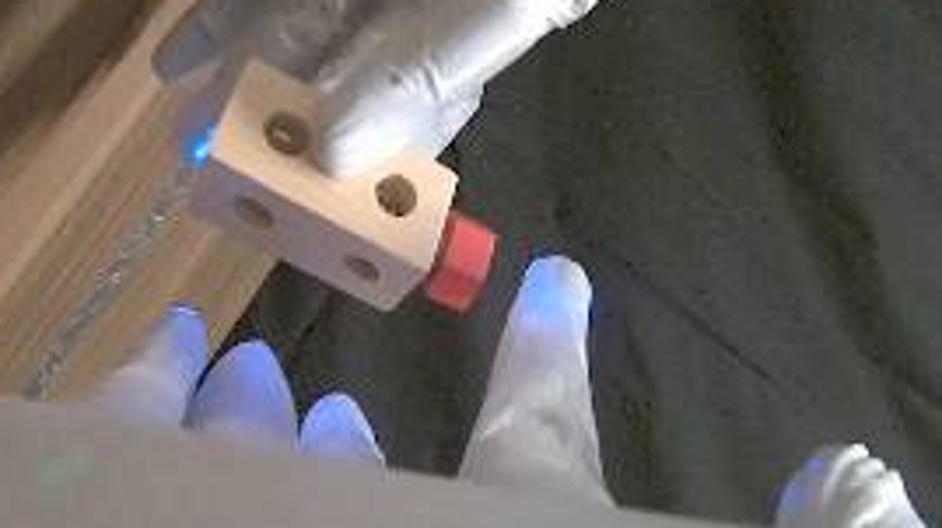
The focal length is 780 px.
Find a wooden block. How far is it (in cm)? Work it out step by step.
Pixel: (355, 229)
Endpoints: (216, 134), (438, 245)
Size in the image = √((438 − 216)² + (245 − 134)²) = 248 px
Actual size ≈ 5.9 cm
Depth = focal length × actual size ÷ size in the image = 780 × 5.9 ÷ 248 = 18.6 cm
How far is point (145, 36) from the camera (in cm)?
30.4
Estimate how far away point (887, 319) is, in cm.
75.6
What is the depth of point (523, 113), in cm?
73.0
